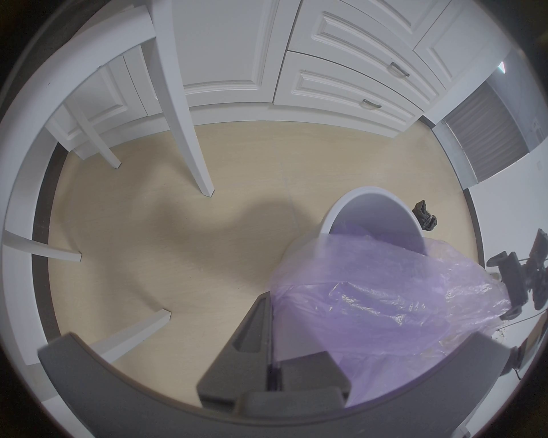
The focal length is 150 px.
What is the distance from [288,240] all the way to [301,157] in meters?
0.28

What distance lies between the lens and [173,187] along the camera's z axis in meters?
0.36

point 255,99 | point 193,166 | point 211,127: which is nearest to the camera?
point 193,166

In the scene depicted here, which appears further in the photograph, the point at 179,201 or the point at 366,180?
the point at 366,180

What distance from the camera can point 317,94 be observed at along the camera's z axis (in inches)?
15.48

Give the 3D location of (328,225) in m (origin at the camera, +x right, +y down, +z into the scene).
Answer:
(0.054, 0.006, 0.142)

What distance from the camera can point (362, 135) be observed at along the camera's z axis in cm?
60.1

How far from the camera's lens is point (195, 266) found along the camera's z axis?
320mm

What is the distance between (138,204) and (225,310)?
371 millimetres

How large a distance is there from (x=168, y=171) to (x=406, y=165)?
43.91 inches

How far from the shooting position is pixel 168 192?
353mm

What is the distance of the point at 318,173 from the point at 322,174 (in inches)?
0.60

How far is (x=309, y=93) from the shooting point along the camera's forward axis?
389 millimetres

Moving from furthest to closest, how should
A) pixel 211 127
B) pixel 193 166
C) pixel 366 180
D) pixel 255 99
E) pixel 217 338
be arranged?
pixel 366 180 → pixel 211 127 → pixel 255 99 → pixel 217 338 → pixel 193 166

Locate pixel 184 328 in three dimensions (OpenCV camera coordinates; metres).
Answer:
(-0.213, 0.260, 0.269)

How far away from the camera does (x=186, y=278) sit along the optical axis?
0.31 m

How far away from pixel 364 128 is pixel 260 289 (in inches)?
32.57

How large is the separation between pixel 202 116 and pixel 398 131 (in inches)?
39.33

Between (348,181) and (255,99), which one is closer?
(255,99)

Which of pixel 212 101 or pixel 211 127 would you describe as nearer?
pixel 212 101

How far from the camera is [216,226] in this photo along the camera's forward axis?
35.6cm

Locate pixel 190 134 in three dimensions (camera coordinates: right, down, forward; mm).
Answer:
(-124, -127, 184)

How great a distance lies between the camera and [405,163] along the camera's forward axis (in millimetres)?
646
